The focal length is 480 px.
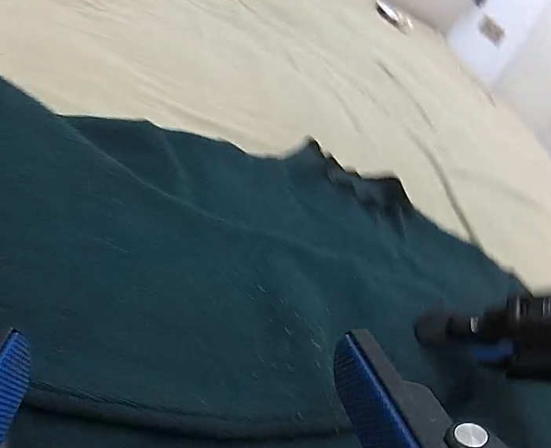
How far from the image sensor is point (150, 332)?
0.192 meters

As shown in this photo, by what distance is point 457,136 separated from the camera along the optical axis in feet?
2.729

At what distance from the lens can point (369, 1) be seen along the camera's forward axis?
1700mm

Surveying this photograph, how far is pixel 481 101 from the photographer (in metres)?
1.403

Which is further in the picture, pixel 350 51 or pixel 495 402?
pixel 350 51

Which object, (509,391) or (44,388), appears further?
(509,391)

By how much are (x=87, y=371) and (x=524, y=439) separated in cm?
31.1

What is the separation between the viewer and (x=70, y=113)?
28.1 cm

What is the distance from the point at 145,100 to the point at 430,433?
0.314 metres

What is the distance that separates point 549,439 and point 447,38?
2544 millimetres

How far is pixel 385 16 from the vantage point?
1616 millimetres

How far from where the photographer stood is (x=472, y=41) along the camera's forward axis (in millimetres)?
2535

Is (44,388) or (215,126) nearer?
(44,388)

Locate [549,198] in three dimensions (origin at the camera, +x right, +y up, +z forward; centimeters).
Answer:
(62.9, 5.0, 98.0)

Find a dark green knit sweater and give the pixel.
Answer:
(195, 265)

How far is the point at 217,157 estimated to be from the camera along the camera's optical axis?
32.1 cm

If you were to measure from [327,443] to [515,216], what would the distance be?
61.4 cm

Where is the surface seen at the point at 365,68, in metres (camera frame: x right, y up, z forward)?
(0.165, 0.268, 0.820)
